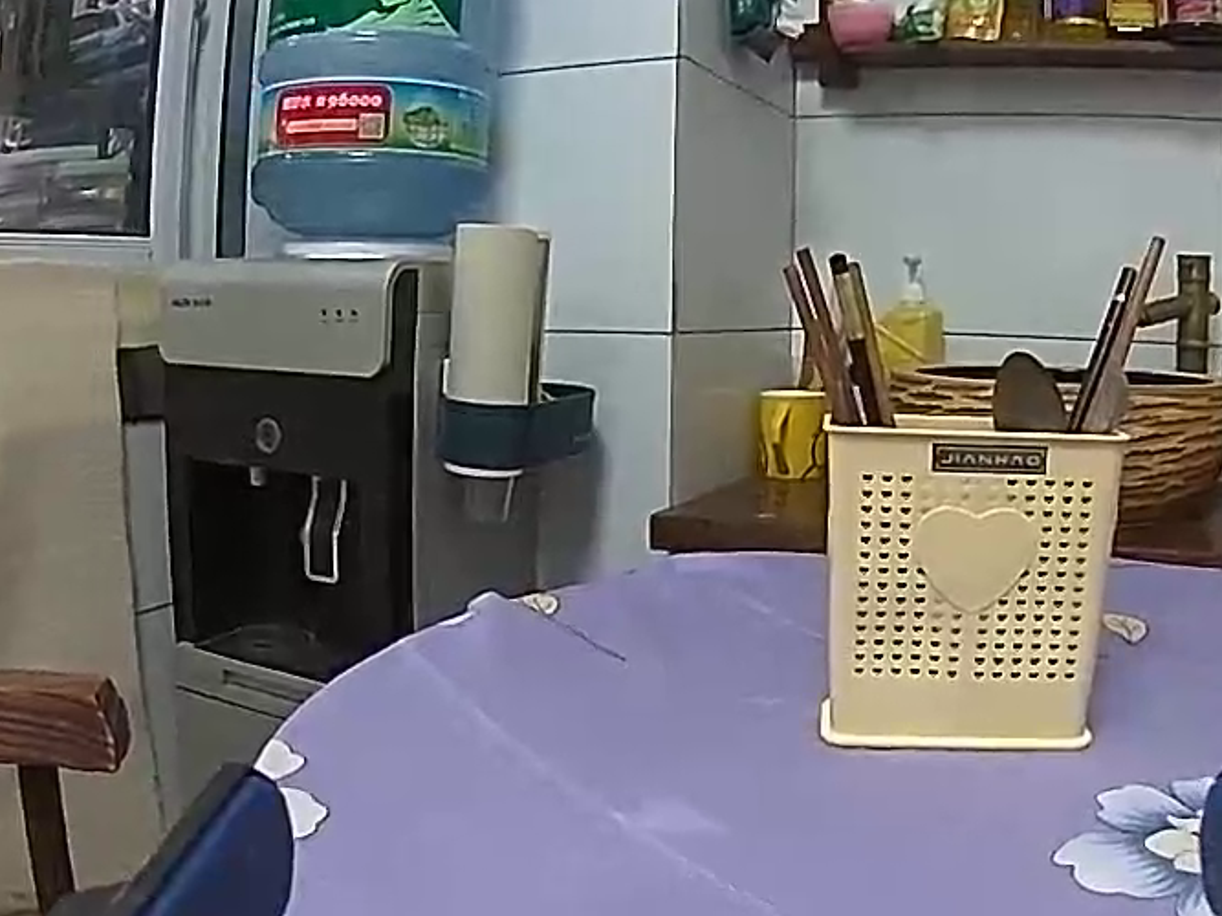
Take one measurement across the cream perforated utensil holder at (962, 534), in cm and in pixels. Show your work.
True span ≈ 13.0 cm
Opposite edges: (830, 582), (1101, 589)
Span in the image = √((1101 - 830)² + (589 - 582)²) = 271 px
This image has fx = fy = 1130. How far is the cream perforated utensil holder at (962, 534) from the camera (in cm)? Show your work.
Distance from the camera = focal length × true span / span in the image = 1130 × 13.0 / 271 = 54.2 cm
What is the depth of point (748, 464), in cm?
143.0
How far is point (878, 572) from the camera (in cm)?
52.1
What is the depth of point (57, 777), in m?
0.497
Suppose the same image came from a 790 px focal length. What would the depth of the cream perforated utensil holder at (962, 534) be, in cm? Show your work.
Distance from the camera = focal length × true span / span in the image = 790 × 13.0 / 271 = 37.9 cm
